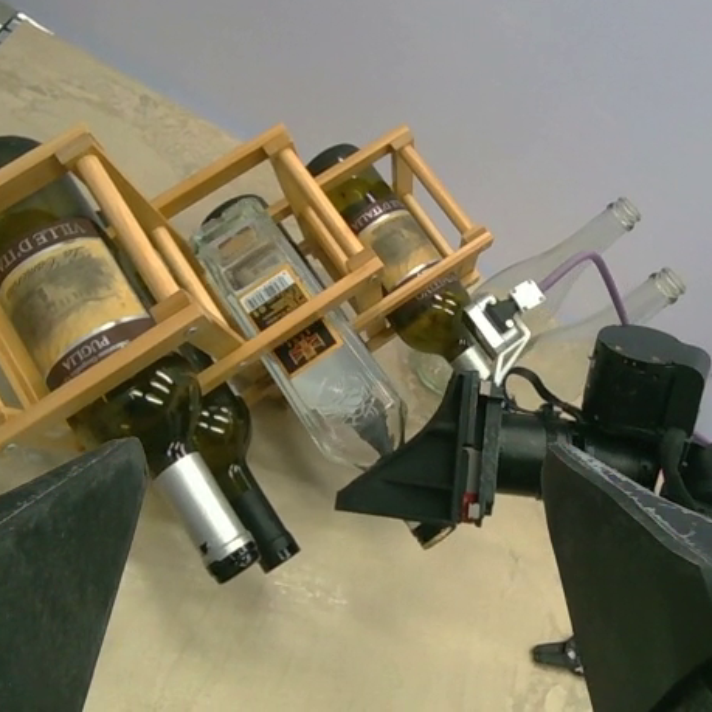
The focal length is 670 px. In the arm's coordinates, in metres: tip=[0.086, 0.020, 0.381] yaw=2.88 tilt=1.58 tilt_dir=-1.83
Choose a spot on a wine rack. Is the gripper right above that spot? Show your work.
Wine rack: pixel (5, 200)
Going straight down, the gripper lands: below the picture
Error right in the picture: about -0.112 m
Error up in the picture: about 0.217 m
Picture right, in the arm's axes = (cos(yaw), sin(yaw)) = (cos(2.88), sin(2.88)) = (-0.966, 0.259)
Picture up, in the arm's axes = (-sin(yaw), cos(yaw)) = (-0.259, -0.966)
Move = error right * picture right + error up * picture up = -0.112 * (-0.966, 0.259) + 0.217 * (-0.259, -0.966) = (0.052, -0.239) m
New position = tip + move = (0.086, 0.020) + (0.052, -0.239) = (0.138, -0.219) m
Length of the move = sqrt(0.052^2 + (-0.239)^2) = 0.245 m
Lined up (within 0.02 m)? 0.245 >= 0.02, so no
